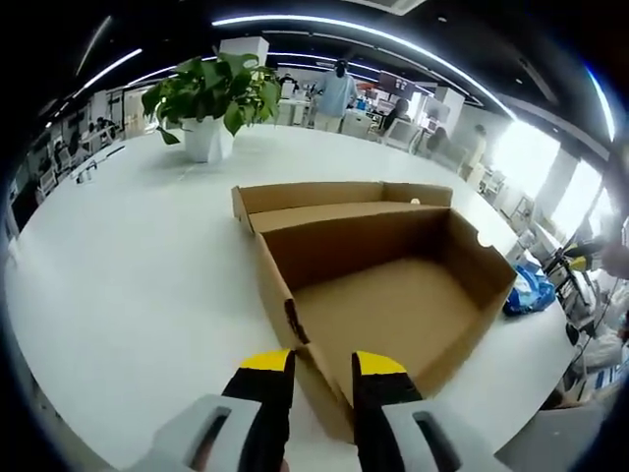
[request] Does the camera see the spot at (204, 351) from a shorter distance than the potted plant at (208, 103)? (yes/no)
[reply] Yes
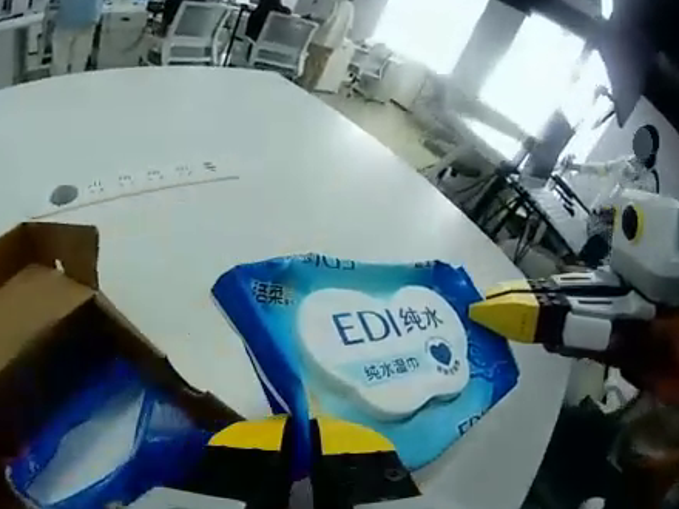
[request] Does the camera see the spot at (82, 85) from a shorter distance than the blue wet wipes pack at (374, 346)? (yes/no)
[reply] No
